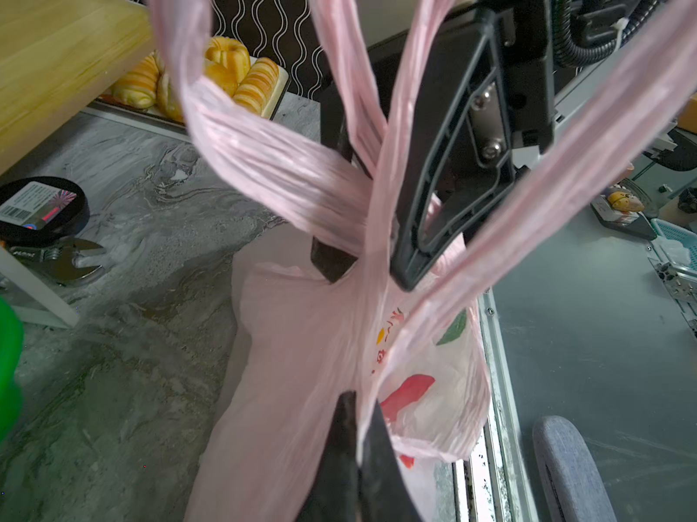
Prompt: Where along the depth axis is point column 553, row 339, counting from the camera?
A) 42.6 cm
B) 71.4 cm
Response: A)

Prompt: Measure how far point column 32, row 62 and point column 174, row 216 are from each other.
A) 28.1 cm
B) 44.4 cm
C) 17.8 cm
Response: C)

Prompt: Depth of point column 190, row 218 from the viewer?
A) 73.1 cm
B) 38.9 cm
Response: B)

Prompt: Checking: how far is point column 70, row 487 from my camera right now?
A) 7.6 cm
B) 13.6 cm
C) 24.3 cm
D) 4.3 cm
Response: C)

